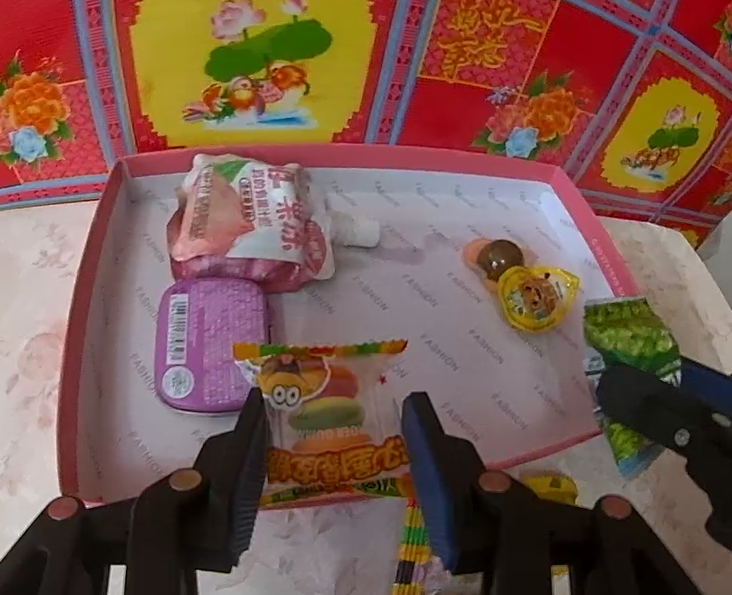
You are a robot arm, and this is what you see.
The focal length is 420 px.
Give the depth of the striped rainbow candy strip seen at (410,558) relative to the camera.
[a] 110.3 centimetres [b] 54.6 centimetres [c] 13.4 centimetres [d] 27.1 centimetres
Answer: [c] 13.4 centimetres
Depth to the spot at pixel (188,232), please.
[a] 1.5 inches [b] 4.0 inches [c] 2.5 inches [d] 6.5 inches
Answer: [d] 6.5 inches
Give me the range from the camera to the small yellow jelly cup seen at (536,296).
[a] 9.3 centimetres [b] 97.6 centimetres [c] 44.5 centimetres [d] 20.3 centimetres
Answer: [d] 20.3 centimetres
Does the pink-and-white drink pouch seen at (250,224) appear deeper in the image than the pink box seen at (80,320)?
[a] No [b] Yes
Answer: [b] Yes
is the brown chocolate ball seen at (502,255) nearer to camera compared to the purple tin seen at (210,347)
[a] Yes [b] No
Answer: [b] No
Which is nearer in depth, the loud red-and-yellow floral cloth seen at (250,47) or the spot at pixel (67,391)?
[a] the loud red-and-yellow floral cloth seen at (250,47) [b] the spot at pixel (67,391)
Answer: [b] the spot at pixel (67,391)
